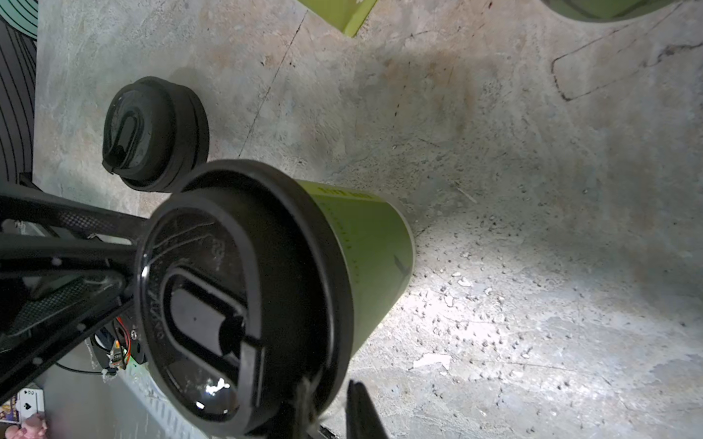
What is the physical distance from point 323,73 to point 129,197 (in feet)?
0.858

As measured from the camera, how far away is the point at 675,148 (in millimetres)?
145

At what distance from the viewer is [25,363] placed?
10.4cm

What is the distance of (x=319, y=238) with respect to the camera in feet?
0.310

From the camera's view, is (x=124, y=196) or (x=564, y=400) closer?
(x=564, y=400)

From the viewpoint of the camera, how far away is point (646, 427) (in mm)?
157

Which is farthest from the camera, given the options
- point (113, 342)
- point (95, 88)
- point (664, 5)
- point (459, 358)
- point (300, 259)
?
point (95, 88)

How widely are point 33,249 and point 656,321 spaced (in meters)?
0.236

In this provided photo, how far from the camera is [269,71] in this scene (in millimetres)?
238

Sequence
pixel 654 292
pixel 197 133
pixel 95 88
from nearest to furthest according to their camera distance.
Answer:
1. pixel 654 292
2. pixel 197 133
3. pixel 95 88

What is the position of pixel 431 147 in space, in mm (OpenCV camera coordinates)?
(43, -37, 189)

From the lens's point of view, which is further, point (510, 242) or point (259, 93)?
point (259, 93)

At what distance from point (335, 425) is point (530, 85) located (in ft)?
0.735

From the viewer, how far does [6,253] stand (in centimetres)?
9.2

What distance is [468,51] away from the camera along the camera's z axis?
0.177m

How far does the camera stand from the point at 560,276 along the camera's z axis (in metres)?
0.167

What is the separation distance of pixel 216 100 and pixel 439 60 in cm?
18.0

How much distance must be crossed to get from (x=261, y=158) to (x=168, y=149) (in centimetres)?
7.6

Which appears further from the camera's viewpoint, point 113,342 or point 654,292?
point 113,342

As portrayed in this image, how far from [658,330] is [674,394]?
25 mm

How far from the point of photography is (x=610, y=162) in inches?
6.10

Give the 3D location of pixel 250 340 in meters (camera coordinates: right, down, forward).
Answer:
(-0.026, 0.029, 0.083)

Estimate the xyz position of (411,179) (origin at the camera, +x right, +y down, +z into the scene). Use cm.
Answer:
(3.3, -2.2, 19.6)
